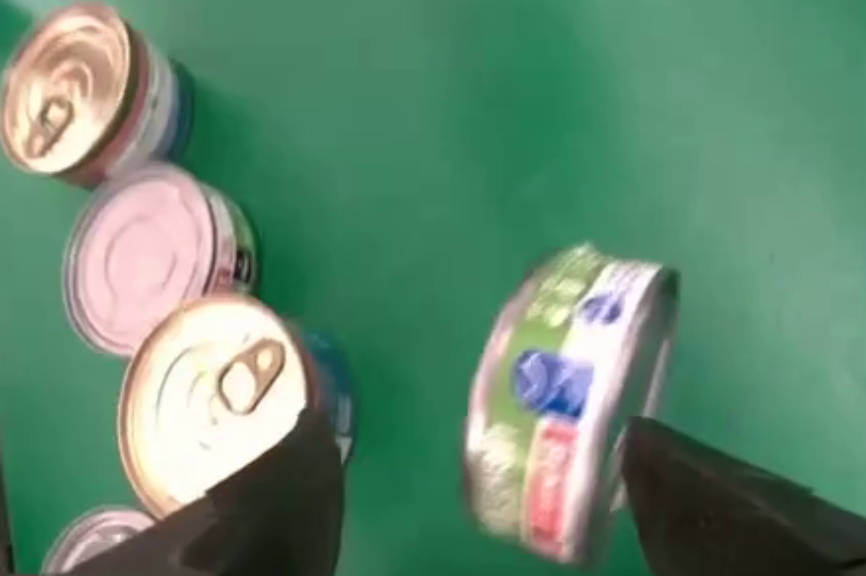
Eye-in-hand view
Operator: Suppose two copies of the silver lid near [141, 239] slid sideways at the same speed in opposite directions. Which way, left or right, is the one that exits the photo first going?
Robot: Left
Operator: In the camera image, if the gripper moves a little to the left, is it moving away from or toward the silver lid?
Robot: Toward
